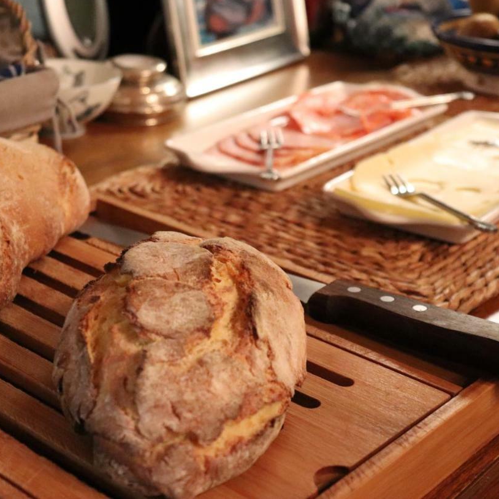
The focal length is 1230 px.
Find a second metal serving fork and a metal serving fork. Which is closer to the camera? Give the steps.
Second metal serving fork: pixel (411, 191), depth ≈ 92.8 cm
Metal serving fork: pixel (411, 103), depth ≈ 112.7 cm
Compare the depths: 92.8 < 112.7
Closer to the camera: second metal serving fork
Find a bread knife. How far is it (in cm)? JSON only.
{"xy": [405, 323], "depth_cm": 76.0}
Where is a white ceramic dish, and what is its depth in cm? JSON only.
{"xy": [299, 171], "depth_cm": 101.4}
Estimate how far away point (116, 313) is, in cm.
69.1
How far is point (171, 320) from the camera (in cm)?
67.6
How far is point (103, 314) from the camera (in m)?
0.698
